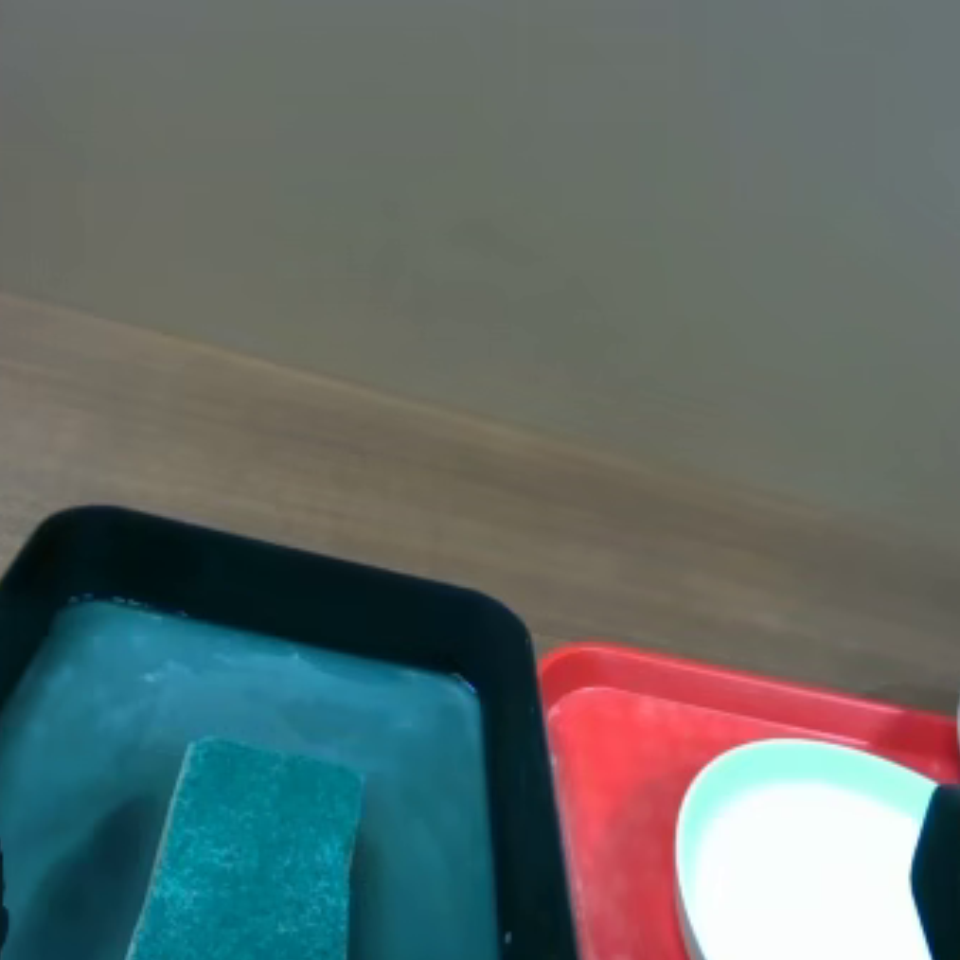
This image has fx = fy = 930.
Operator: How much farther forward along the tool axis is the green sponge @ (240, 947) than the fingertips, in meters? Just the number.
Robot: 0.085
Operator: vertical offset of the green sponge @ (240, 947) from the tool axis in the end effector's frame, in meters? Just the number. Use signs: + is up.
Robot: -0.123
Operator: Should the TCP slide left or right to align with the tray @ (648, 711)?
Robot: right
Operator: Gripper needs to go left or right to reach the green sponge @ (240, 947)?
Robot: left
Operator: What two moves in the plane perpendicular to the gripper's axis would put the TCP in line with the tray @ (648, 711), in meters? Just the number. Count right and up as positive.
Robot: [0.082, -0.181]
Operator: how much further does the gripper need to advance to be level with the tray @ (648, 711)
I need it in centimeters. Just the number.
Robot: 25.0
